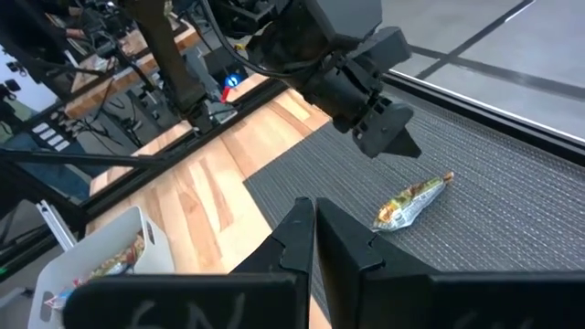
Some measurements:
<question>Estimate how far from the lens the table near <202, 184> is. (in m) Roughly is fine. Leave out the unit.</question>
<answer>0.63</answer>
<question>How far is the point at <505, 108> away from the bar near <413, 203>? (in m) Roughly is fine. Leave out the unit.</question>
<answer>1.51</answer>
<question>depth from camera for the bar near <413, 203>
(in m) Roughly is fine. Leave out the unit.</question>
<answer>0.39</answer>
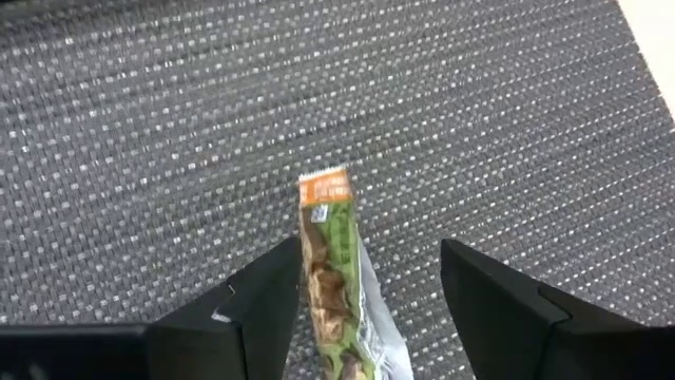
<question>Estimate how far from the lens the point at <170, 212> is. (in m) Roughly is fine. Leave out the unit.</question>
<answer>0.15</answer>
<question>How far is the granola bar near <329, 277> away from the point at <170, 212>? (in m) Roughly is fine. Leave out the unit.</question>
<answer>0.08</answer>
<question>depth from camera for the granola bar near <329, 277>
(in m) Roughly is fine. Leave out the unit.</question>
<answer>0.13</answer>
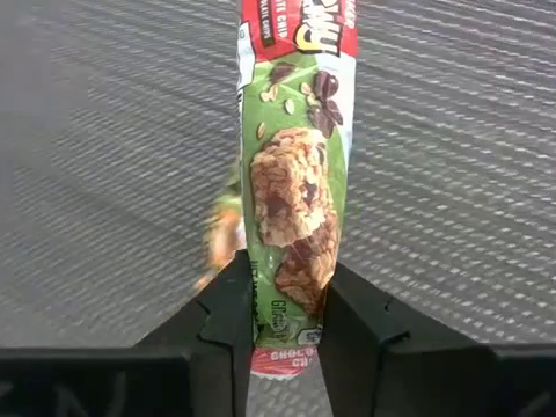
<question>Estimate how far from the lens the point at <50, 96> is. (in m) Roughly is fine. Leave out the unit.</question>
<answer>0.24</answer>
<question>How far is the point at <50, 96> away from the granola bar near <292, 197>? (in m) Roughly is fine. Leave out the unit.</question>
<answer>0.23</answer>
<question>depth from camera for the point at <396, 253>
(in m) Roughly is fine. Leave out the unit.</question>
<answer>0.20</answer>
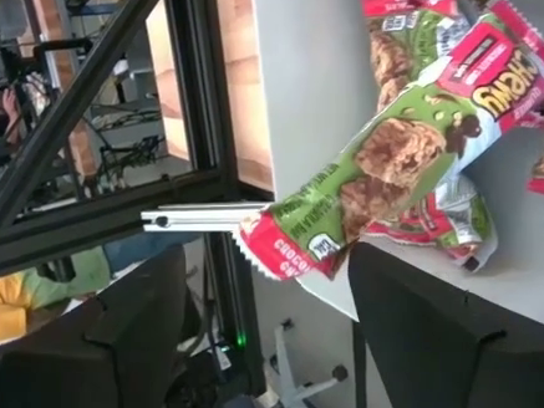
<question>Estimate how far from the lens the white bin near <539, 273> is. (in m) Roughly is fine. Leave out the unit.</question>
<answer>0.19</answer>
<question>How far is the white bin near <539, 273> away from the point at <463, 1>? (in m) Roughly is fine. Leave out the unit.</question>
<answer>0.12</answer>
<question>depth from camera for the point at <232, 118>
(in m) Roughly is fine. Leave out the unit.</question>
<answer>0.39</answer>
